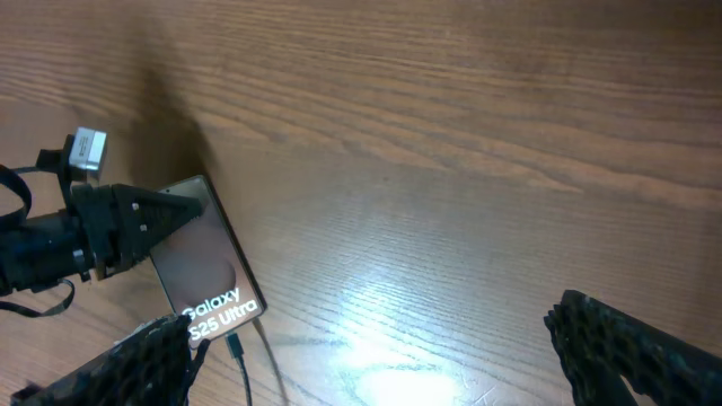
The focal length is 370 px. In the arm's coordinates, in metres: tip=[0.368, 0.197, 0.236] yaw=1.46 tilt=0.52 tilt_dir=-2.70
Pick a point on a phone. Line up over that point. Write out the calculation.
Phone: at (209, 283)
Spot straight below the gripper: (438, 242)
Error right in the image ≈ -0.233 m
Error up in the image ≈ -0.050 m
Image right, in the arm's axes = (cos(yaw), sin(yaw)) = (cos(1.46), sin(1.46)) = (0.111, 0.994)
Image up, in the arm's axes = (-sin(yaw), cos(yaw)) = (-0.994, 0.111)
Move = error right · image right + error up · image up = -0.233 · (0.111, 0.994) + (-0.050) · (-0.994, 0.111) = (0.024, -0.237) m
Goal = tip + move = (0.368, 0.197) + (0.024, -0.237) = (0.392, -0.040) m
Length of the move = √(0.024² + (-0.237)²) = 0.238 m
Lined up before moving (within 0.02 m)? 0.238 ≥ 0.02, so no
